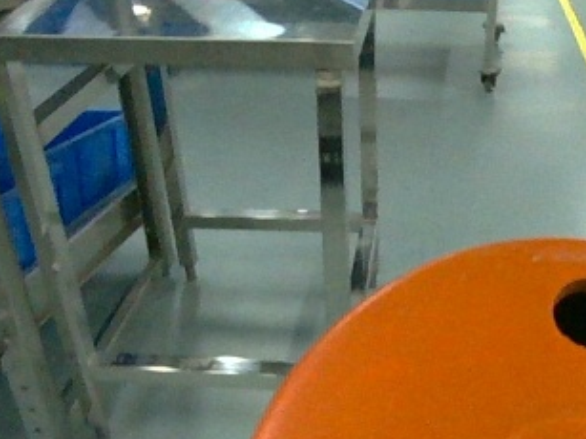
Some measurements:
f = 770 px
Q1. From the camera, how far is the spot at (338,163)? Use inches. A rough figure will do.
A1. 45 inches

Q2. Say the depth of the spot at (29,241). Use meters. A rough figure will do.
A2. 1.47 meters

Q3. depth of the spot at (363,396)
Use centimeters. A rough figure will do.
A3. 8 centimeters

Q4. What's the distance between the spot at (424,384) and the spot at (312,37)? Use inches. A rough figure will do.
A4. 41 inches

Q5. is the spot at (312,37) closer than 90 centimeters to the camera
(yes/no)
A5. no

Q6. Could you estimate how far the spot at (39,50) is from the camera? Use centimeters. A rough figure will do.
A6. 112 centimeters

